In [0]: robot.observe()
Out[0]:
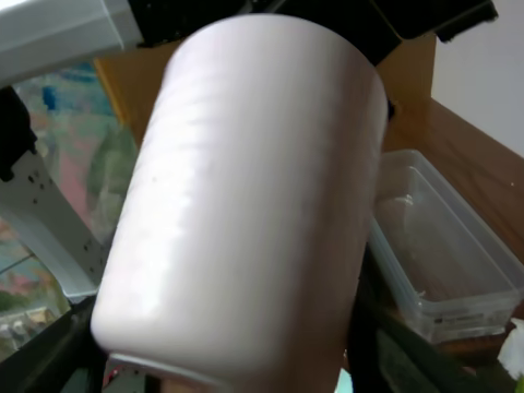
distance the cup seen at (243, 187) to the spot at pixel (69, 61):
235 mm
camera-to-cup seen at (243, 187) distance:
72 mm
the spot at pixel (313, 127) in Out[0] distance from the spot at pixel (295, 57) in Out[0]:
16 mm
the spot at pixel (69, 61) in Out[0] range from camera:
239 mm
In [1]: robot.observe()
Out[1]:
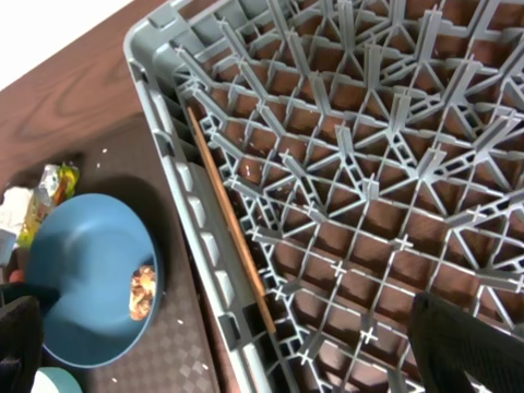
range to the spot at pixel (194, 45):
429 mm
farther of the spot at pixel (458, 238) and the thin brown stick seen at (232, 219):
the thin brown stick seen at (232, 219)
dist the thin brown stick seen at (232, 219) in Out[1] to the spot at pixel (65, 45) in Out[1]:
423 mm
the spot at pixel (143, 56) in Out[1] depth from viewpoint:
398 mm
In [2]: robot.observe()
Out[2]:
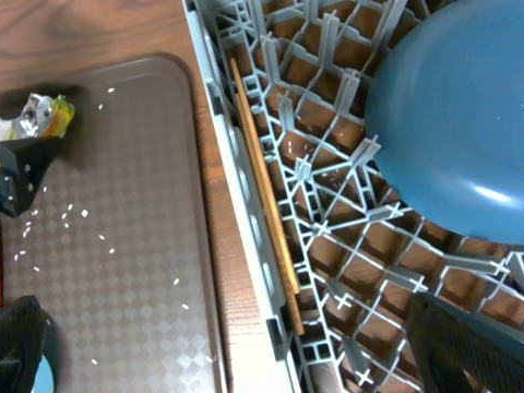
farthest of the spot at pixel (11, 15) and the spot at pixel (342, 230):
the spot at pixel (11, 15)
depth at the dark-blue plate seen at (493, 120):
252 mm
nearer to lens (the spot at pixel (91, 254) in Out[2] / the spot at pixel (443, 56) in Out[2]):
the spot at pixel (443, 56) in Out[2]
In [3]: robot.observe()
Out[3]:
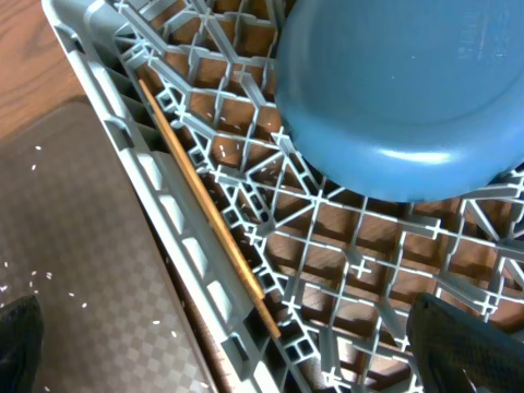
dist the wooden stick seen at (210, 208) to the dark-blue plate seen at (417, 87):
189 mm
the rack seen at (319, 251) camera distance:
331 mm
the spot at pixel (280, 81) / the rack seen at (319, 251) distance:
155 mm
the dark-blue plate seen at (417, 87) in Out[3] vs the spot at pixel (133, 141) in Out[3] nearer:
the dark-blue plate seen at (417, 87) in Out[3]
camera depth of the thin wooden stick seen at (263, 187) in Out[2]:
342 mm
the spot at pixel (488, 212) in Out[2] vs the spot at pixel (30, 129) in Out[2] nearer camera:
the spot at pixel (488, 212) in Out[2]
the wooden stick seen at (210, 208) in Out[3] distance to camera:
324 mm
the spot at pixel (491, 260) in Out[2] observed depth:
309 mm
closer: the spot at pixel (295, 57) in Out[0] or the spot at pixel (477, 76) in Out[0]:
the spot at pixel (295, 57) in Out[0]
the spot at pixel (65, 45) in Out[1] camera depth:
543 mm
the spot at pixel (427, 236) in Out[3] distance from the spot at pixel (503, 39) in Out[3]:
126 mm
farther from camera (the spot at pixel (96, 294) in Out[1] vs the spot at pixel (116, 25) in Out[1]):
the spot at pixel (116, 25) in Out[1]
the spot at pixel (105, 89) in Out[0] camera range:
852 mm
